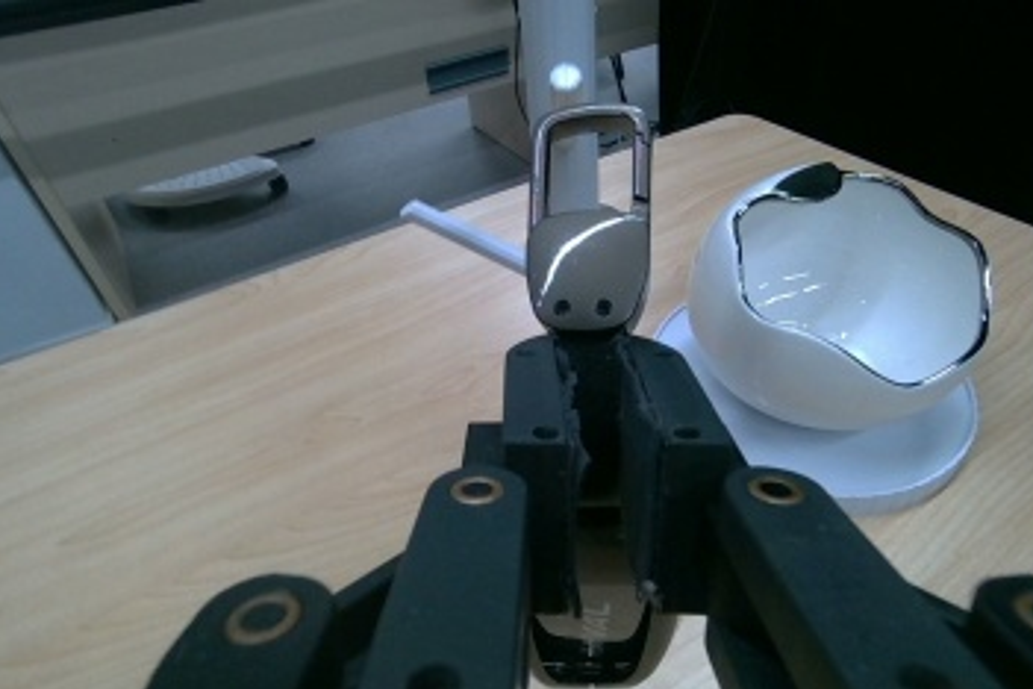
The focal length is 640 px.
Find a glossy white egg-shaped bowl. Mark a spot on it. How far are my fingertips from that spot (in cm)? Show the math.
Where the fingertips would meet: pixel (578, 396), depth ~ 11.4 cm
Glossy white egg-shaped bowl: pixel (849, 319), depth ~ 34.9 cm
Forward = object depth - fingertip depth = 34.9 - 11.4 = 23.5 cm
Right of the fingertips ~ 16.8 cm
Down from the fingertips ~ -2.6 cm
Straight-line distance = sqrt(forward**2 + right**2 + down**2) = sqrt(23.5**2 + 16.8**2 + (-2.6)**2) = 29.0 cm
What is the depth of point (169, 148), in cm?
125.6
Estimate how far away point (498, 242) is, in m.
0.21
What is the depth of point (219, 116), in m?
1.27
